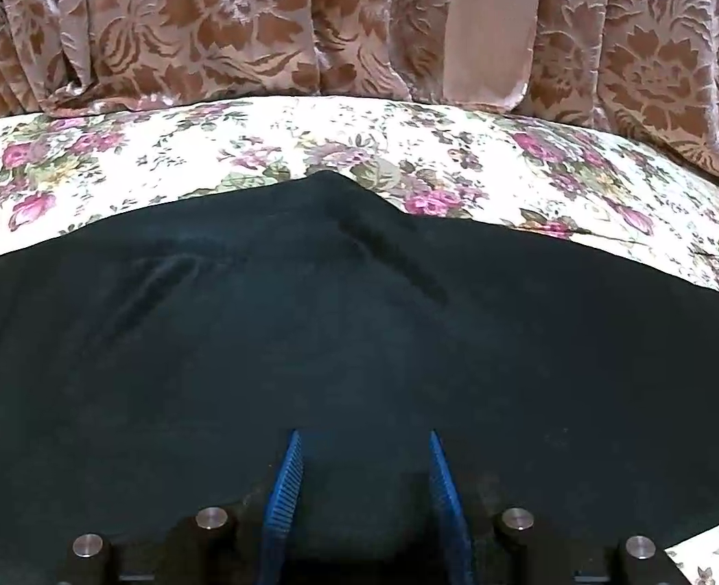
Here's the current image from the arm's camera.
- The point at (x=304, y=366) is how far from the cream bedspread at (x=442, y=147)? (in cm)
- 30 cm
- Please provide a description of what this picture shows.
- The picture shows a large dark cloth spread over a white floral fabric, with brown patterned velvety fabric behind it and a gripper with two blue fingers in the foreground.
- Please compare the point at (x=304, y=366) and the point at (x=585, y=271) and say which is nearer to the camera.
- the point at (x=304, y=366)
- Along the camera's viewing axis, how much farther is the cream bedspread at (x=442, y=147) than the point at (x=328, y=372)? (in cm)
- 22 cm
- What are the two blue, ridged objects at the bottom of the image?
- They are the fingers of a gripper.
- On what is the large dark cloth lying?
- The dark cloth is lying on a white fabric printed with pink flowers.
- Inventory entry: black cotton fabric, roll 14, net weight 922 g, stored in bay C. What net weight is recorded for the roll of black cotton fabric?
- The recorded net weight is 922 g.
